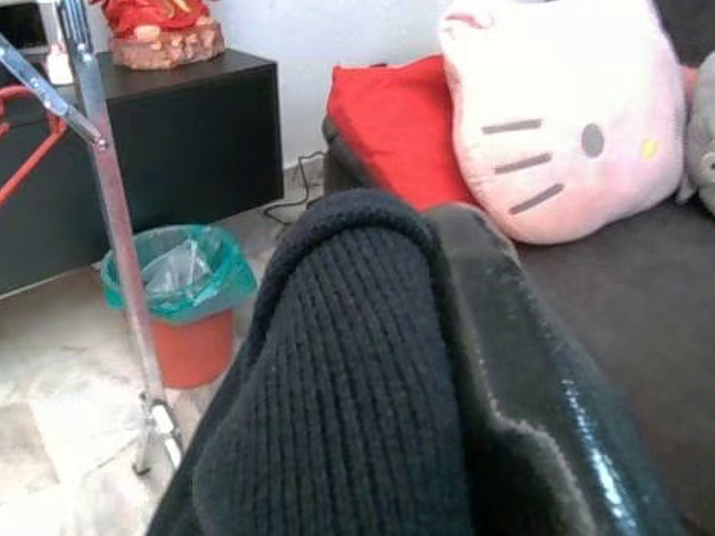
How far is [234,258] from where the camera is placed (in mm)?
1176

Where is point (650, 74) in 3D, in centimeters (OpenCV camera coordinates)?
(40.4, -26.9, 88.8)

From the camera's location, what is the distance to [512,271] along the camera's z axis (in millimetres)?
74

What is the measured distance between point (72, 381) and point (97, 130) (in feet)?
2.720

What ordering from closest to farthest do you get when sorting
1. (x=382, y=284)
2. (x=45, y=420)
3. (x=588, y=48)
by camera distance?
(x=382, y=284)
(x=588, y=48)
(x=45, y=420)

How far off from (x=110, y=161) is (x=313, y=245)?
23.89 inches

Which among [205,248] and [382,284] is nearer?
[382,284]

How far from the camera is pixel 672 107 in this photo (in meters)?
0.908

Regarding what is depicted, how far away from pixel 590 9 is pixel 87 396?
111.1 cm

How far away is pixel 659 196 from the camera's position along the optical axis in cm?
92.8

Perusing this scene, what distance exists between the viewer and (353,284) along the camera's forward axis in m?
0.064

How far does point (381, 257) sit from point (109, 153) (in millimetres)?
609

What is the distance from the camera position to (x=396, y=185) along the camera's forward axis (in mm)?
903

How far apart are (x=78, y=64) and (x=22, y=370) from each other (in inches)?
36.82

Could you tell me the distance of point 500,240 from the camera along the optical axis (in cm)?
8.2

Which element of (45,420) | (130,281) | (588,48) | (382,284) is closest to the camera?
(382,284)

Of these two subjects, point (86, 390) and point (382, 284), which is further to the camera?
point (86, 390)

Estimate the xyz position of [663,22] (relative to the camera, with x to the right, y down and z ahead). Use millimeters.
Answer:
(531, -429, 1115)

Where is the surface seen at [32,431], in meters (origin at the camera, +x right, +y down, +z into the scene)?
(-0.610, 0.308, 1.130)

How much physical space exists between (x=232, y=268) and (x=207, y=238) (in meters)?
0.143

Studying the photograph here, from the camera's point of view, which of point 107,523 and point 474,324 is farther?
point 107,523

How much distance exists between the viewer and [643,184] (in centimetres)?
88.5

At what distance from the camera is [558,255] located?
87.9cm
